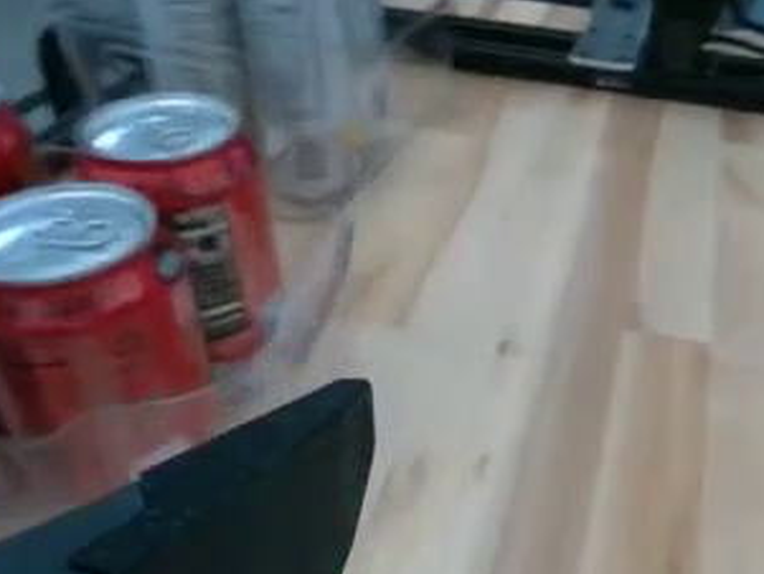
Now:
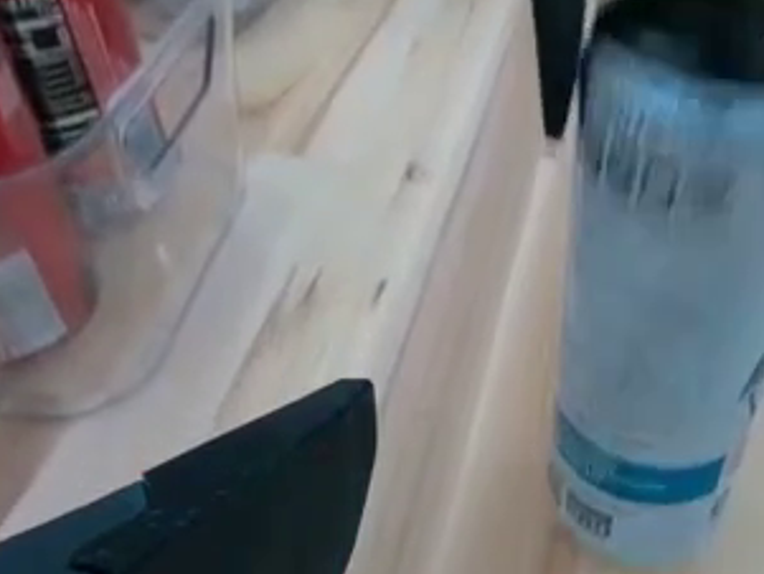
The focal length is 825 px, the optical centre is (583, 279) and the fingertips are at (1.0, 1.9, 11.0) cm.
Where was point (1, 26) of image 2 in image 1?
[174, 236]
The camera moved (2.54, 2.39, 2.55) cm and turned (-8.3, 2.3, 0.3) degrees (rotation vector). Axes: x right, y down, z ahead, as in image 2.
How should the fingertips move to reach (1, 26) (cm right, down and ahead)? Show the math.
Match in image 1: (174, 236)
Lens distortion: small
Corrected for the turn = (174, 236) rotated by (8.3, -2.3, -0.3) degrees = (123, 114)
Disparity in x = 123 - 1 = 122 px
Pixels from centre = 123 - 583 = -460 px
Depth = (focal length × move right - pixels from centre × move ahead) / disparity = (825 × 2.54 - (-460) × 2.55) / 122 = (2095.5 - (-1173)) / 122 = 3268.5 / 122 = 26.8 cm
Right of the camera ≈ -19.2 cm
Down from the camera ≈ -8.3 cm
Offset = (right, down, depth) - fingertips = (-19.2, -8.3, 26.8) - (1.0, 1.9, 11.0) = (-20.2, -10.2, 15.8) cm
Between the fingers? no
